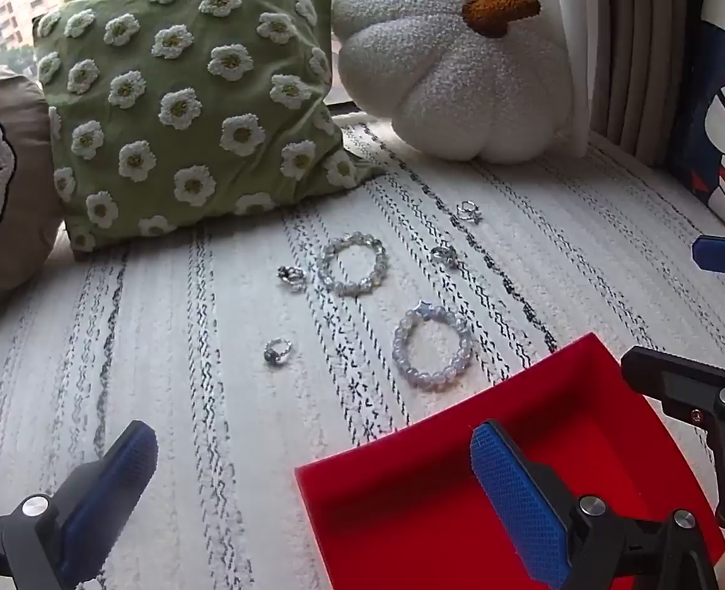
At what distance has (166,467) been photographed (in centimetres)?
22.5

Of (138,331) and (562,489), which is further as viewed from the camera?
(138,331)

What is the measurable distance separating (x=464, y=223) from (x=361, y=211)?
112 mm

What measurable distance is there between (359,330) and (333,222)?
0.492ft

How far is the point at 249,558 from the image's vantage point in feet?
0.606

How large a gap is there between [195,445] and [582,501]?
9.64 inches

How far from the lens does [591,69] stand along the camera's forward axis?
50.1cm

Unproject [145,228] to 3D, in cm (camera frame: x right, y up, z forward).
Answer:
(-24.5, 8.0, 38.8)

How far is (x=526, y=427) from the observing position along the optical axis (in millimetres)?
234

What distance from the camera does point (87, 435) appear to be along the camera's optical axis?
23.9 centimetres

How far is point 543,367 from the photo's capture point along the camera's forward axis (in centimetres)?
21.5

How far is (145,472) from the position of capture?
89mm

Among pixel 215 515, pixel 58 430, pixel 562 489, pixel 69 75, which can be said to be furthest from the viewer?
pixel 69 75

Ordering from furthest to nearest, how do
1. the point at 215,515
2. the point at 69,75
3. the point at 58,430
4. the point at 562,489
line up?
the point at 69,75
the point at 58,430
the point at 215,515
the point at 562,489

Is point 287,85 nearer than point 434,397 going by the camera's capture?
No

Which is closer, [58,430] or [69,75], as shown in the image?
[58,430]

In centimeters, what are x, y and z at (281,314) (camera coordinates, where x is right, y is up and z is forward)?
(-6.8, -1.6, 32.0)

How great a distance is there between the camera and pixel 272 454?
23.4 cm

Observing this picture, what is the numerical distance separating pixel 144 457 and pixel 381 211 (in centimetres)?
36.4

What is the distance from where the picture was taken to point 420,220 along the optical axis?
1.320 feet

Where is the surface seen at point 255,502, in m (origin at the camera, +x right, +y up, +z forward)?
(-0.064, -0.130, 0.210)

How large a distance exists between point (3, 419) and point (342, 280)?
368 millimetres
